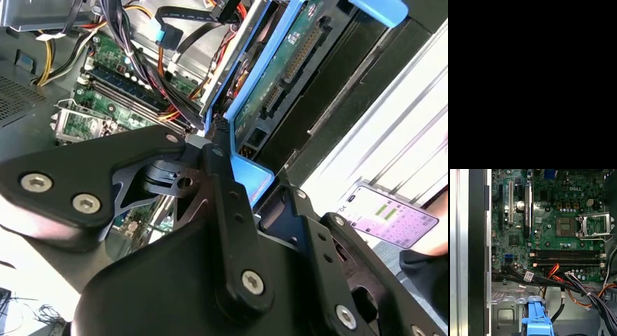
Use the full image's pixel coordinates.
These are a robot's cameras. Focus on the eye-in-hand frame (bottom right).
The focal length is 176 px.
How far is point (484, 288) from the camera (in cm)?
21.0
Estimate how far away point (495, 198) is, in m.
0.364
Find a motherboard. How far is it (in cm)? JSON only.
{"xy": [560, 221], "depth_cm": 37.3}
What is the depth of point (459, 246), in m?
0.377
